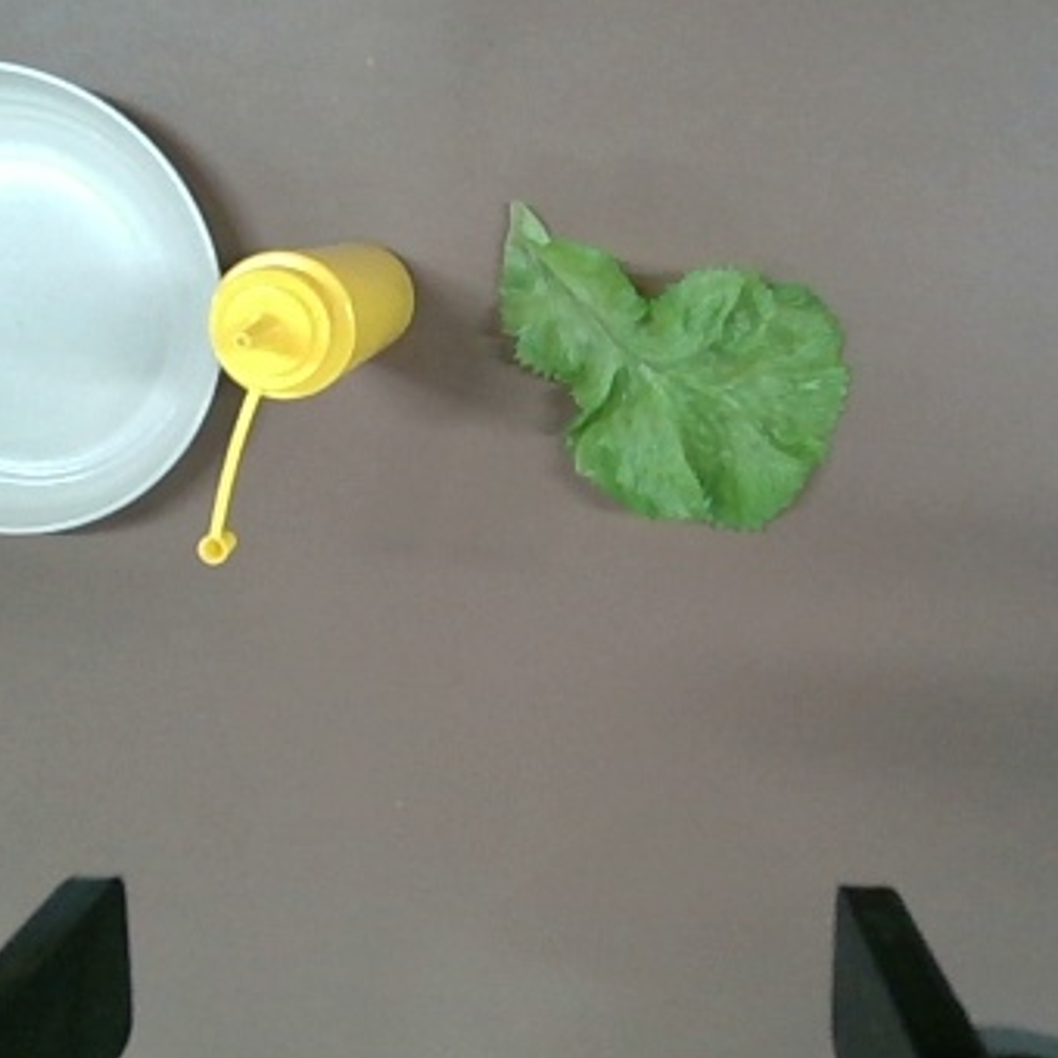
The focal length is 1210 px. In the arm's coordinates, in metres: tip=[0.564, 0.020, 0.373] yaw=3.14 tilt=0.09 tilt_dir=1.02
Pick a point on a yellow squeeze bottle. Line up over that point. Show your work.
Yellow squeeze bottle: at (297, 315)
Spot straight below the gripper: (574, 457)
Offset right in the picture ≈ -0.080 m
Offset up in the picture ≈ 0.069 m
Picture right, in the arm's axes = (cos(yaw), sin(yaw)) = (cos(3.14), sin(3.14)) = (-1.000, 0.002)
Picture up, in the arm's axes = (-sin(yaw), cos(yaw)) = (-0.002, -1.000)
Move = offset right × picture right + offset up × picture up = -0.080 × (-1.000, 0.002) + 0.069 × (-0.002, -1.000) = (0.080, -0.069) m
New position = tip + move = (0.564, 0.020) + (0.080, -0.069) = (0.644, -0.049) m
Length of the move = √(0.080² + (-0.069)²) = 0.106 m
Lined up before moving (within 0.02 m)? 0.106 ≥ 0.02, so no
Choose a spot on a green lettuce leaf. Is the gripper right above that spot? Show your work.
Green lettuce leaf: at (704, 384)
Spot straight below the gripper: (574, 457)
Offset right in the picture ≈ 0.056 m
Offset up in the picture ≈ 0.030 m
Picture right, in the arm's axes = (cos(yaw), sin(yaw)) = (cos(3.14), sin(3.14)) = (-1.000, 0.002)
Picture up, in the arm's axes = (-sin(yaw), cos(yaw)) = (-0.002, -1.000)
Move = offset right × picture right + offset up × picture up = 0.056 × (-1.000, 0.002) + 0.030 × (-0.002, -1.000) = (-0.056, -0.030) m
New position = tip + move = (0.564, 0.020) + (-0.056, -0.030) = (0.508, -0.010) m
Length of the move = √((-0.056)² + (-0.030)²) = 0.064 m
Lined up (within 0.02 m)? 0.064 ≥ 0.02, so no
